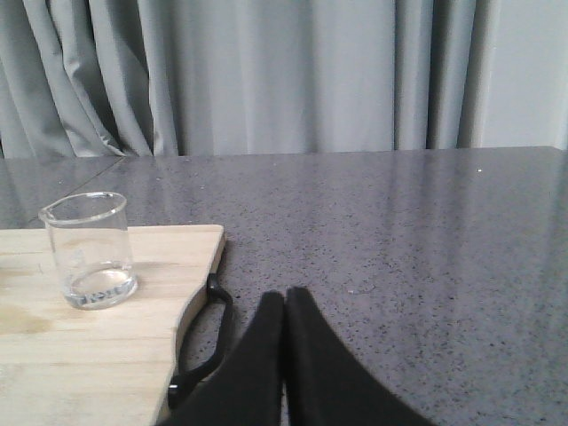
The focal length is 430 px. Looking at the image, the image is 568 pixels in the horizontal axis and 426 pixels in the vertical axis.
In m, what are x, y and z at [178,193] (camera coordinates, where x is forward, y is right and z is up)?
(0.526, -0.131, 0.012)

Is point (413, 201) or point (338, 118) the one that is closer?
point (413, 201)

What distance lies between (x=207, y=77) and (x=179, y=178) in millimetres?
199

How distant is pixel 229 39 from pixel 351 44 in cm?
18.2

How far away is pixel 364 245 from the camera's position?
0.380 m

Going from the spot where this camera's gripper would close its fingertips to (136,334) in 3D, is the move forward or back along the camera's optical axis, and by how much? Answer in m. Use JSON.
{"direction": "forward", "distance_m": 0.128}

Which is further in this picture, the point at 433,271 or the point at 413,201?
the point at 413,201

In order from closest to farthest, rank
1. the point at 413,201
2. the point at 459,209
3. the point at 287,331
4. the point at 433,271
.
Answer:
the point at 287,331 < the point at 433,271 < the point at 459,209 < the point at 413,201

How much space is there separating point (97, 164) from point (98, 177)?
0.241 feet

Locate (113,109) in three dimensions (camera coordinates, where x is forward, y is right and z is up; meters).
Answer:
(0.671, -0.267, 0.144)

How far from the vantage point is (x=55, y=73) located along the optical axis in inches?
25.44

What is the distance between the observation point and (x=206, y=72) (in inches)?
27.06

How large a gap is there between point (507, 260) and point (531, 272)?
0.071ft

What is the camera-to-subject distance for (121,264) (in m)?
0.277

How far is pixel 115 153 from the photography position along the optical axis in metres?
0.698

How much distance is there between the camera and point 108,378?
0.700 feet

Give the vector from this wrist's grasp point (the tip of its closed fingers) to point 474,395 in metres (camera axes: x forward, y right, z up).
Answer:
(0.104, 0.093, -0.065)

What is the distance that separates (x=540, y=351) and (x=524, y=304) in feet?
0.155

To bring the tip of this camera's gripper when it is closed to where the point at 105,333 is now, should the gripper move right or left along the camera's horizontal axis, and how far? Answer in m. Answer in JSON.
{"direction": "left", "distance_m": 0.103}

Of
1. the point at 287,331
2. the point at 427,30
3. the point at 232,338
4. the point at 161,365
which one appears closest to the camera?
the point at 287,331

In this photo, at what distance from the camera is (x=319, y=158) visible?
0.657m

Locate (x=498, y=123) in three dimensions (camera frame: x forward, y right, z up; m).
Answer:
(0.671, 0.323, 0.122)

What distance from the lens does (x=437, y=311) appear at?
287mm

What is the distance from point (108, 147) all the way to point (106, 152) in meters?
0.012

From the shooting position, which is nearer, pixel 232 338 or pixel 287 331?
pixel 287 331

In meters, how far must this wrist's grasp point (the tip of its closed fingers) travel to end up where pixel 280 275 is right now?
0.221

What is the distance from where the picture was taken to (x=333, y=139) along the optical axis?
2.284 feet
